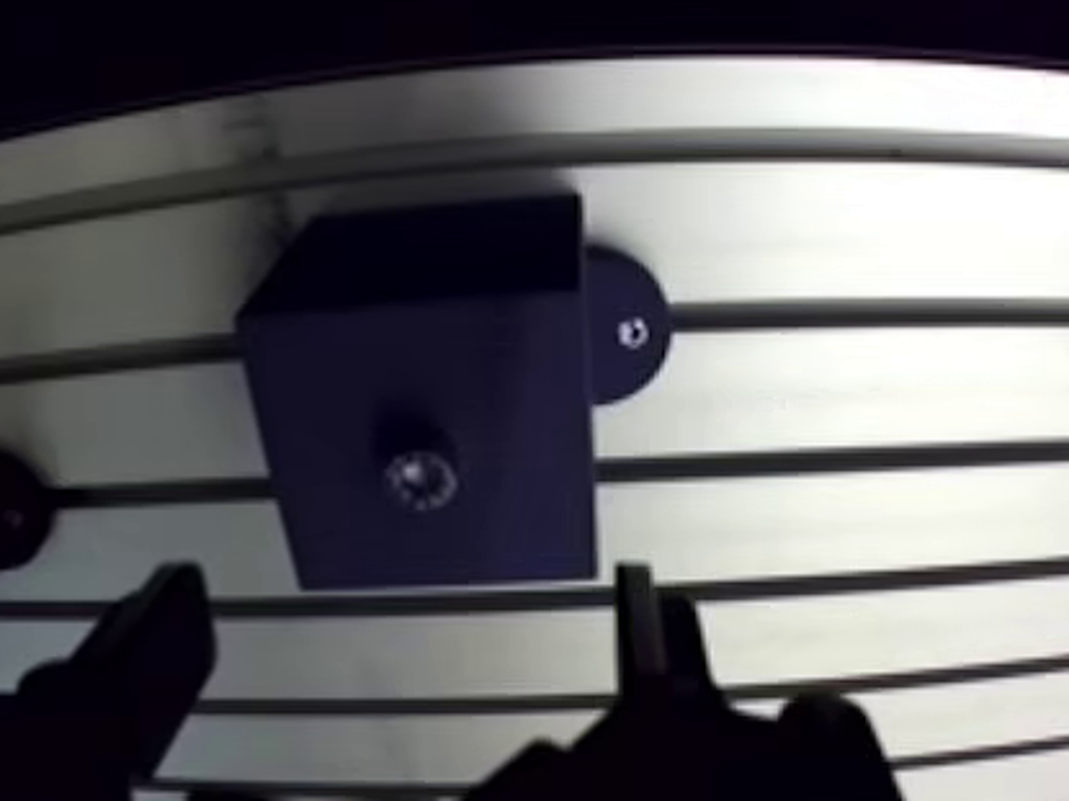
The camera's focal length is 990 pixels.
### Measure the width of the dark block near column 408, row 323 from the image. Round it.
I'd say 3 in.

